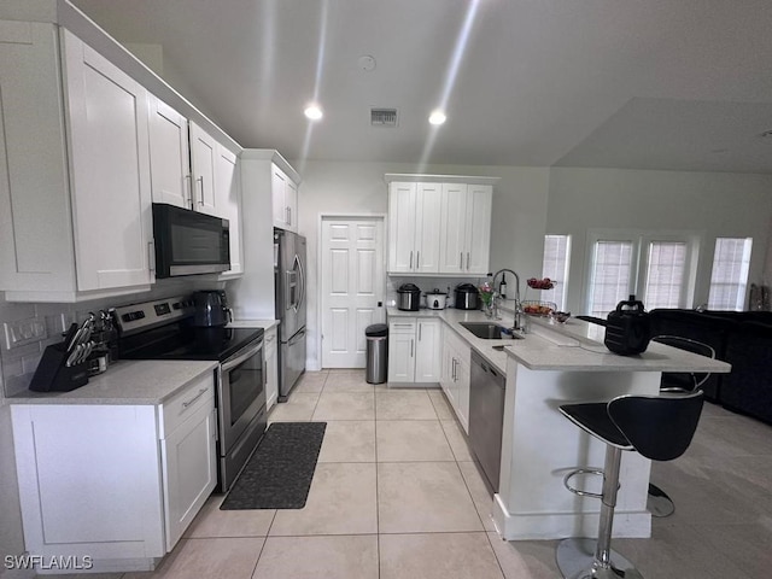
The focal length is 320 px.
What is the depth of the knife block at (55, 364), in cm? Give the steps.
Endpoints: (32, 377), (89, 377)
Actual size: about 25.9 cm
Size in pixels = 89 - 32 = 57 px
Depth = focal length * actual size / size in pixels = 320 * 25.9 / 57 = 145.4 cm
